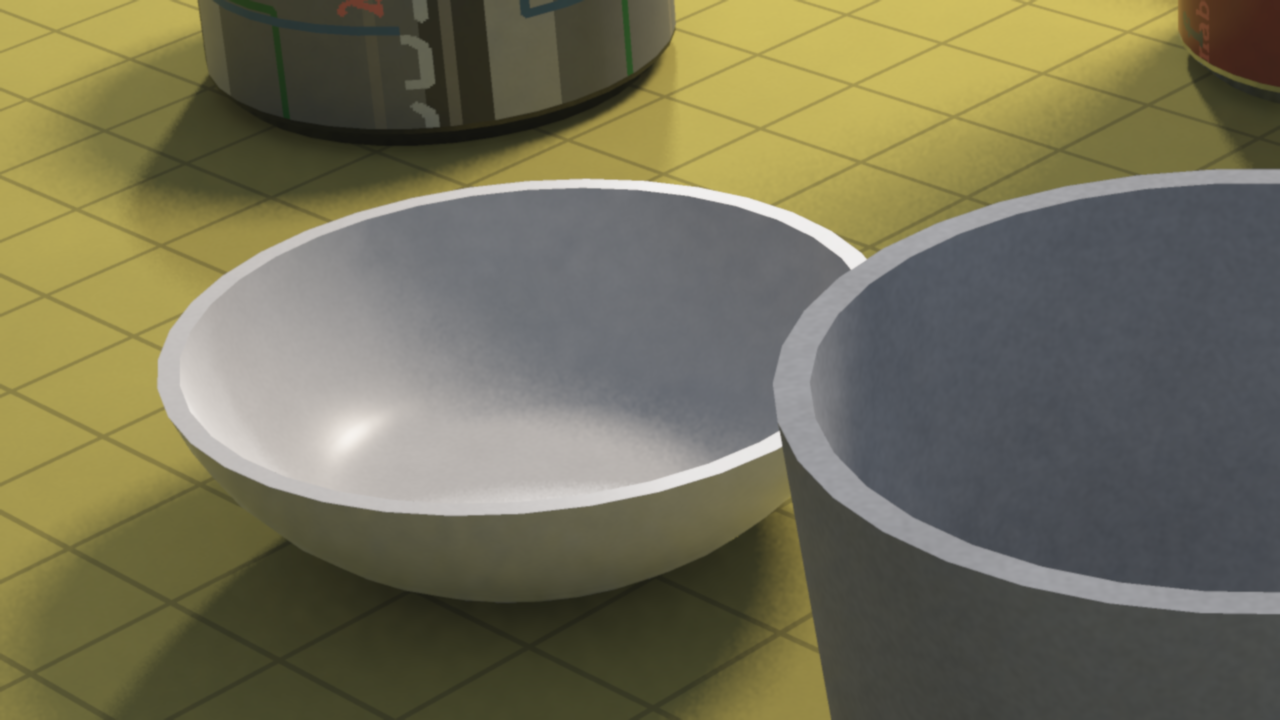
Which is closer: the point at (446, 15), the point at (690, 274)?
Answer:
the point at (690, 274)
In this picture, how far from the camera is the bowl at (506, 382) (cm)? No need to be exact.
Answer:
about 54 centimetres
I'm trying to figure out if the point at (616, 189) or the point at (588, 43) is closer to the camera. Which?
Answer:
the point at (616, 189)
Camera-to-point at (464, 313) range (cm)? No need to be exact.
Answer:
about 54 centimetres
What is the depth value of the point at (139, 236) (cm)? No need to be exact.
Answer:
about 61 centimetres
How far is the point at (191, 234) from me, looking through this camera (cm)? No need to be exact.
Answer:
about 60 centimetres
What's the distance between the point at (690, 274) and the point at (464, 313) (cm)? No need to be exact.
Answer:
about 3 centimetres
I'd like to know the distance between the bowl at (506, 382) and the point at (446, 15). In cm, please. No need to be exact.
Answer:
about 10 centimetres
